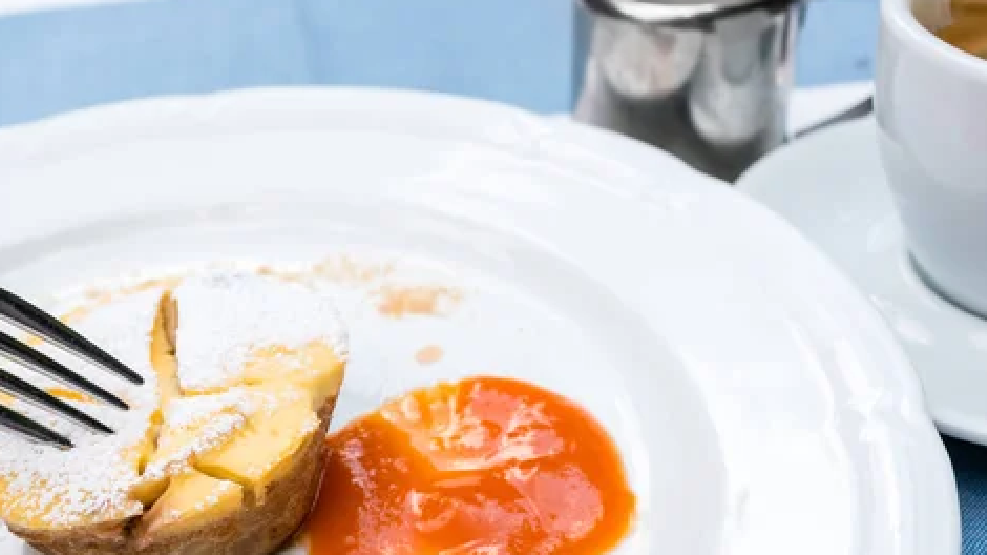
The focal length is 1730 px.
- camera to the small round pastry distance pls
Reply in plain English.
- Close to 32.4 centimetres.
- How far away does the fork tine at x=5, y=385 sit from the point where this was shot? Reply in plain English.
- Depth: 32.1 centimetres.
